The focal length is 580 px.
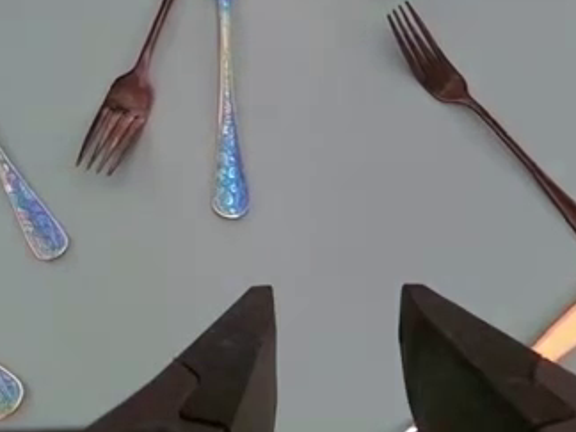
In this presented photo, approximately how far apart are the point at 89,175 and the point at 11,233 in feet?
0.161

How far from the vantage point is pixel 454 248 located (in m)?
0.331

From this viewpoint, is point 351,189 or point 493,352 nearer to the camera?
point 493,352

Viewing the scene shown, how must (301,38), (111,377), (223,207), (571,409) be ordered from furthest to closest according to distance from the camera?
(301,38) > (223,207) > (111,377) > (571,409)

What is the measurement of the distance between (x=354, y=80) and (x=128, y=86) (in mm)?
132

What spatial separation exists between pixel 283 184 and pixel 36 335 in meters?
0.149

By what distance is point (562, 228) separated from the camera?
346 mm

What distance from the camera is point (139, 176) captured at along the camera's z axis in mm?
309

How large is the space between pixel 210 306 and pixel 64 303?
73mm

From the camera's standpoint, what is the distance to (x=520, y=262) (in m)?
0.335

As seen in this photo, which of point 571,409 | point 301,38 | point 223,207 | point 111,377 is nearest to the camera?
point 571,409

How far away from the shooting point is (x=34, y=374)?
27.4cm

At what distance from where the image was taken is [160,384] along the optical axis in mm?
68

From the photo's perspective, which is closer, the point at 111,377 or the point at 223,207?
the point at 111,377

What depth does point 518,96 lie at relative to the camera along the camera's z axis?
36.5 centimetres

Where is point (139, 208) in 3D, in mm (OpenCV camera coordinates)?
(-79, -4, 305)

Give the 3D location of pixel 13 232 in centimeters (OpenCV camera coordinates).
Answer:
(-14.0, 0.8, 29.0)

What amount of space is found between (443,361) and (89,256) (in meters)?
0.245

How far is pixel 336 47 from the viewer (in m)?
0.352

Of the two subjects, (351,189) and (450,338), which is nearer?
(450,338)

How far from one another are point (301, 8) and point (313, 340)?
0.200 metres

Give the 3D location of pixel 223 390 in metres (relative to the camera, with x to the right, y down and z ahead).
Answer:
(-0.008, 0.020, 0.067)

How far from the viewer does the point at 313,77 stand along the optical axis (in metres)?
0.344
